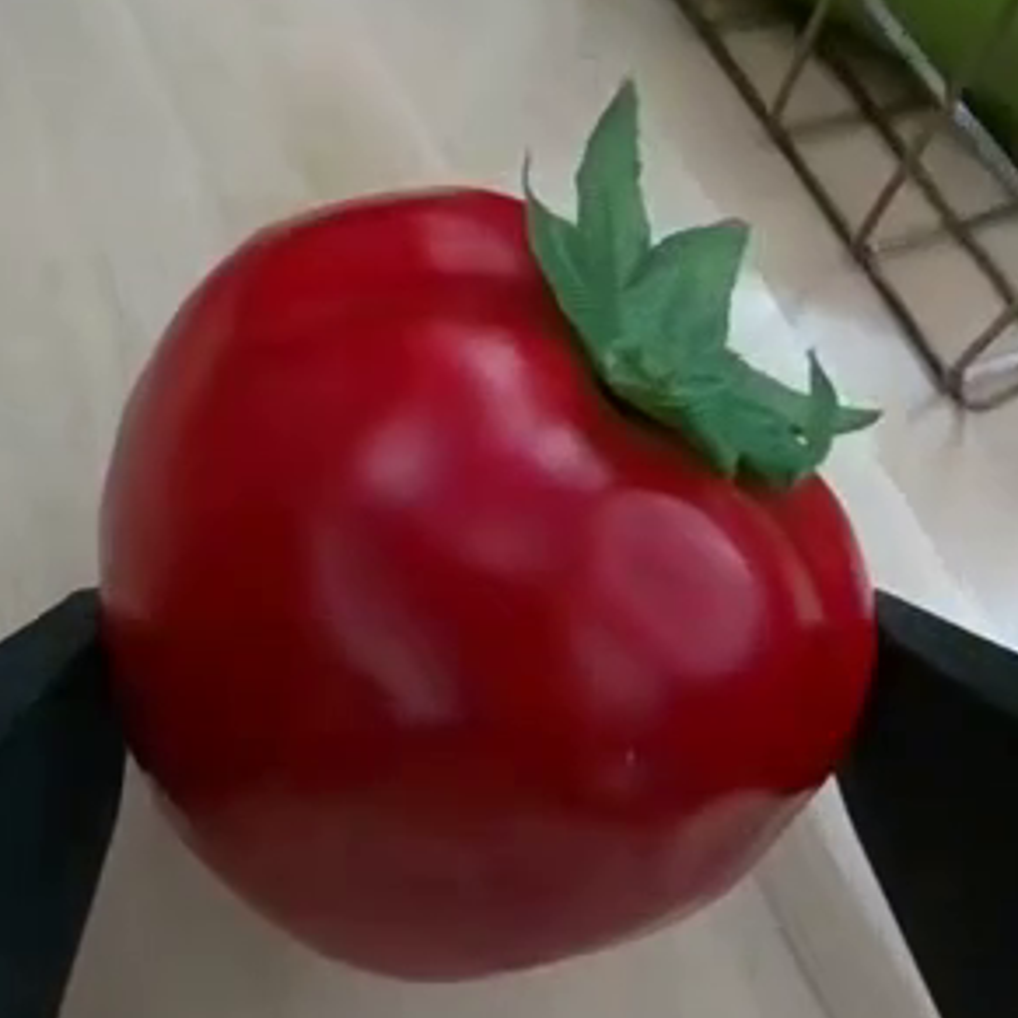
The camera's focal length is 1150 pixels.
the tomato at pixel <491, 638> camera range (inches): 3
